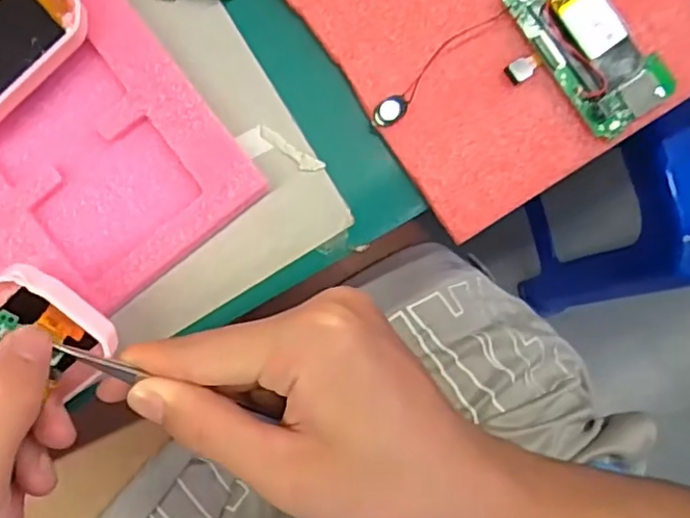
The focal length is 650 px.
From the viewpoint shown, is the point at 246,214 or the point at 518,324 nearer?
the point at 246,214

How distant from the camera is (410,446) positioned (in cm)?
21.3

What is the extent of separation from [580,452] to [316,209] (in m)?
0.241

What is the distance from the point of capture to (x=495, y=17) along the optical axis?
270mm

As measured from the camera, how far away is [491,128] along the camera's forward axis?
274 millimetres

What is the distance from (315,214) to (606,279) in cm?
55.1

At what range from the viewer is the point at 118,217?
27.9 cm

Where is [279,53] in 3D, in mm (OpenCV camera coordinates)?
(-29, -91, 287)

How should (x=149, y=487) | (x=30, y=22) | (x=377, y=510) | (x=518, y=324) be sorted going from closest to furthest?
(x=377, y=510) → (x=30, y=22) → (x=149, y=487) → (x=518, y=324)

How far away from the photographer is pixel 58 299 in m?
0.223

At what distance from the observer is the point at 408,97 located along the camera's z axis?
268 millimetres

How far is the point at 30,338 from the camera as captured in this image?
219 mm

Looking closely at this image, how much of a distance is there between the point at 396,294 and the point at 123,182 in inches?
7.80

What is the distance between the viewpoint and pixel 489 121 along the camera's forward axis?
0.274 metres

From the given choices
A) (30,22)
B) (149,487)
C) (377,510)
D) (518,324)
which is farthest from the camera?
(518,324)

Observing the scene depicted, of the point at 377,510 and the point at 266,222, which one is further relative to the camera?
the point at 266,222

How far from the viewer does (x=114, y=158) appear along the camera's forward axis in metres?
0.277

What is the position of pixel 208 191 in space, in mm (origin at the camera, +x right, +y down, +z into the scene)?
(-57, -28, 269)

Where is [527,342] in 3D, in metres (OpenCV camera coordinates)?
(0.124, 0.057, 0.450)

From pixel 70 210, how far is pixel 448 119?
169 millimetres

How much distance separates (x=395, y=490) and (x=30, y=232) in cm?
18.4

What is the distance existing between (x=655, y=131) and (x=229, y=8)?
443 millimetres

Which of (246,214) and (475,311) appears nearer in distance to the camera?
(246,214)
